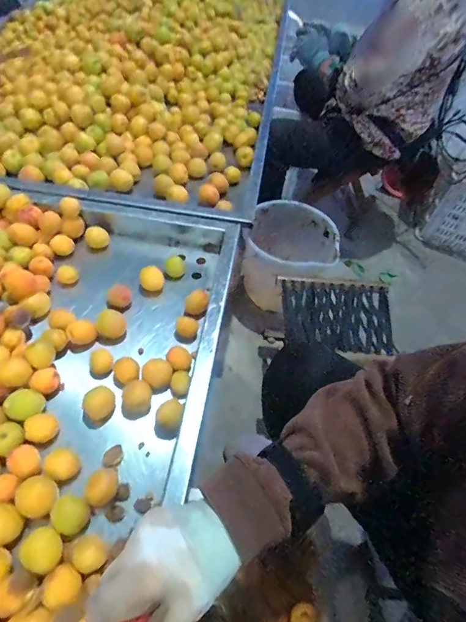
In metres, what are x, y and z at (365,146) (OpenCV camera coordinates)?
(0.398, -0.494, 1.037)

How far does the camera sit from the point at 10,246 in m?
0.61

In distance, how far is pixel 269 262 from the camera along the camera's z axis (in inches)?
35.85

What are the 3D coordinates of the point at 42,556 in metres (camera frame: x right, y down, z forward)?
(-0.201, 0.258, 0.364)

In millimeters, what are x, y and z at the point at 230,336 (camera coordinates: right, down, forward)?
(-6, 75, 1023)

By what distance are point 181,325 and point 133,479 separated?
0.734ft

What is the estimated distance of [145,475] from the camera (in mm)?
439

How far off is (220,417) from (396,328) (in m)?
0.67

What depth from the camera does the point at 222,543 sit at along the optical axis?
273 millimetres

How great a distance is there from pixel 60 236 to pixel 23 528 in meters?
0.46

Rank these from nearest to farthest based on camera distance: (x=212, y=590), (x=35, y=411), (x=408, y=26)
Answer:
(x=212, y=590)
(x=35, y=411)
(x=408, y=26)

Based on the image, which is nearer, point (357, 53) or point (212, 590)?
point (212, 590)

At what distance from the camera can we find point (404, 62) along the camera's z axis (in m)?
0.87

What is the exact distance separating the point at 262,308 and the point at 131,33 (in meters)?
0.86

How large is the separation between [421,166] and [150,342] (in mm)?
985

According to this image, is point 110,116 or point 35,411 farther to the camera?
point 110,116

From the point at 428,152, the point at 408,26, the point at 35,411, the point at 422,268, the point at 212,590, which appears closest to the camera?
the point at 212,590

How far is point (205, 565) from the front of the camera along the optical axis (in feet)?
0.86

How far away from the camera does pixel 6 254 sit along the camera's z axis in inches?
23.45

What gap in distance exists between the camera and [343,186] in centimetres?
126.8

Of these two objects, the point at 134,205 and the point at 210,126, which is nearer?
the point at 134,205

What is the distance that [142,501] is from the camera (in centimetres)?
42.3

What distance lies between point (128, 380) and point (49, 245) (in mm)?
314
